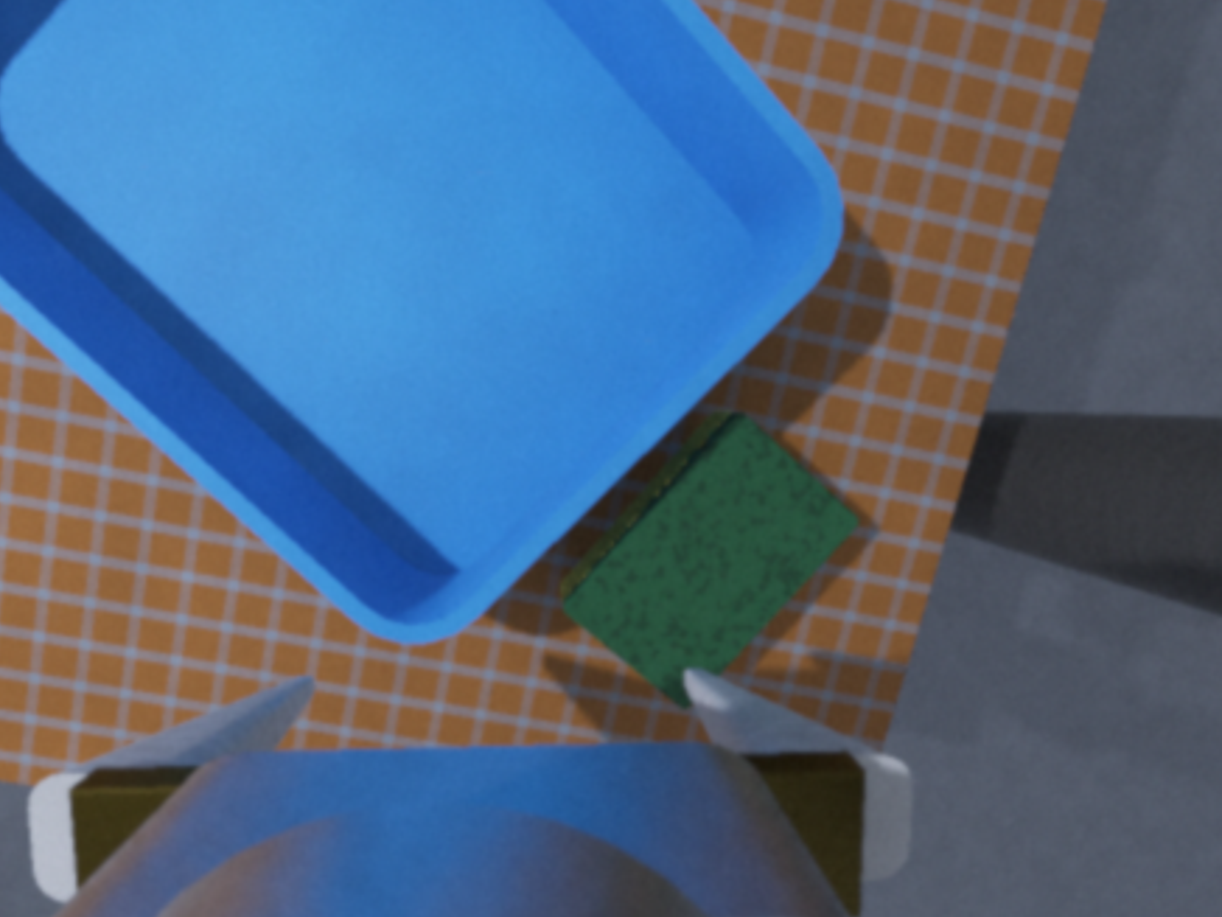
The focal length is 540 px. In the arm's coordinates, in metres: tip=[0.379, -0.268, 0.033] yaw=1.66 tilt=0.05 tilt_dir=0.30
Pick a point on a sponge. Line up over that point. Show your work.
Sponge: pixel (704, 553)
Going straight down, the gripper lands at: (512, 579)
Offset right in the image ≈ 0.068 m
Offset up in the image ≈ 0.017 m
Image right, in the arm's axes = (cos(yaw), sin(yaw)) = (cos(1.66), sin(1.66)) = (-0.089, 0.996)
Image up, in the arm's axes = (-sin(yaw), cos(yaw)) = (-0.996, -0.089)
Move = offset right · image right + offset up · image up = 0.068 · (-0.089, 0.996) + 0.017 · (-0.996, -0.089) = (-0.023, 0.066) m
Goal = tip + move = (0.379, -0.268) + (-0.023, 0.066) = (0.356, -0.202) m
Length of the move = √((-0.023)² + 0.066²) = 0.070 m
Lined up before moving (within 0.02 m)? 0.070 ≥ 0.02, so no
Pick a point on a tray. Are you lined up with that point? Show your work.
Tray: pixel (343, 211)
Going straight down, the gripper lands at: (512, 579)
Offset right in the image ≈ -0.058 m
Offset up in the image ≈ 0.138 m
Image right, in the arm's axes = (cos(yaw), sin(yaw)) = (cos(1.66), sin(1.66)) = (-0.089, 0.996)
Image up, in the arm's axes = (-sin(yaw), cos(yaw)) = (-0.996, -0.089)
Move = offset right · image right + offset up · image up = -0.058 · (-0.089, 0.996) + 0.138 · (-0.996, -0.089) = (-0.132, -0.070) m
Goal = tip + move = (0.379, -0.268) + (-0.132, -0.070) = (0.247, -0.338) m
Length of the move = √((-0.132)² + (-0.070)²) = 0.149 m
Lined up (within 0.02 m)? 0.149 ≥ 0.02, so no
